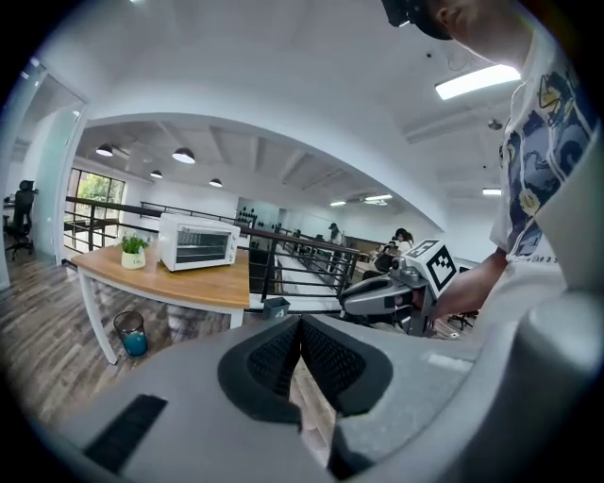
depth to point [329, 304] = 2.17 m.
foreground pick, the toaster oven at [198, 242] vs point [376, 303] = Point [376, 303].
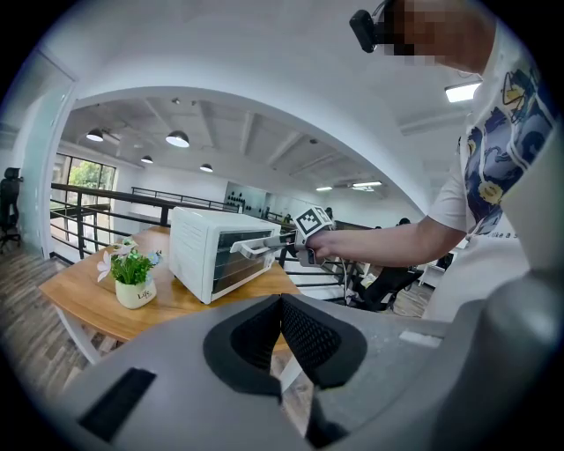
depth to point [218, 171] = 5.05 m.
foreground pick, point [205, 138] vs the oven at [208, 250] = The oven at [208, 250].
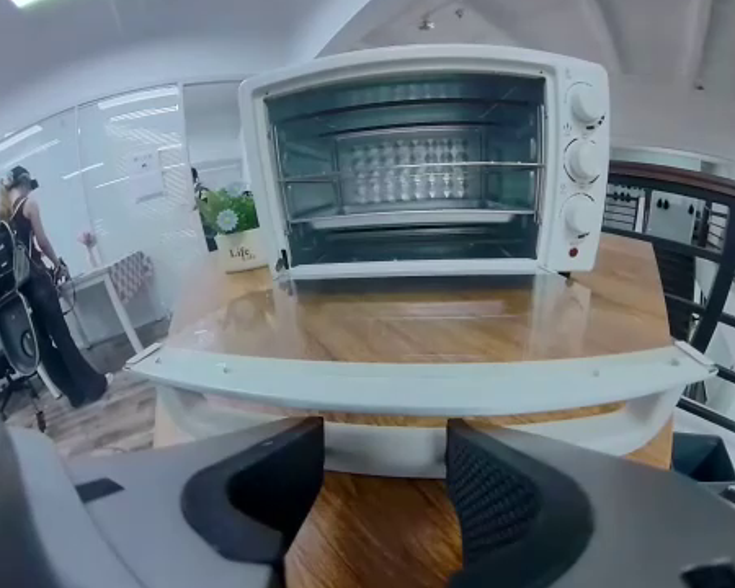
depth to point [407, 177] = 0.47 m.
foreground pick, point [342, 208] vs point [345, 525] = Point [345, 525].
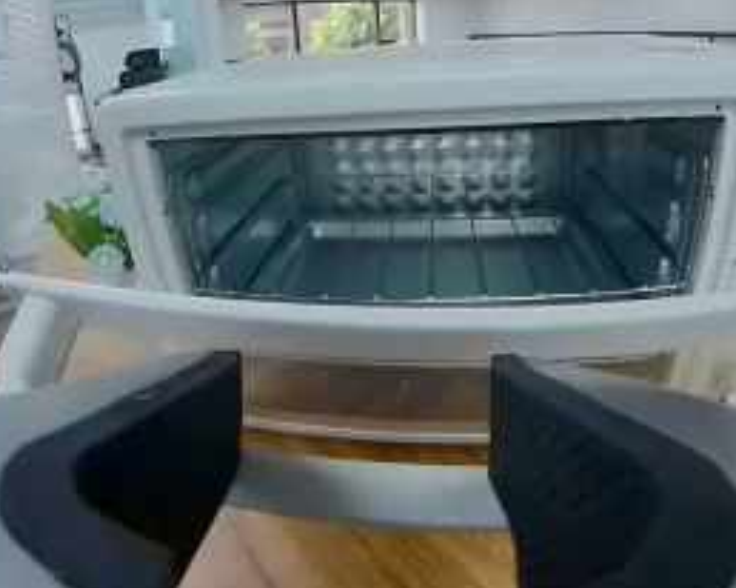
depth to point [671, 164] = 0.23 m.
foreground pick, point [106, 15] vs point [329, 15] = Point [106, 15].
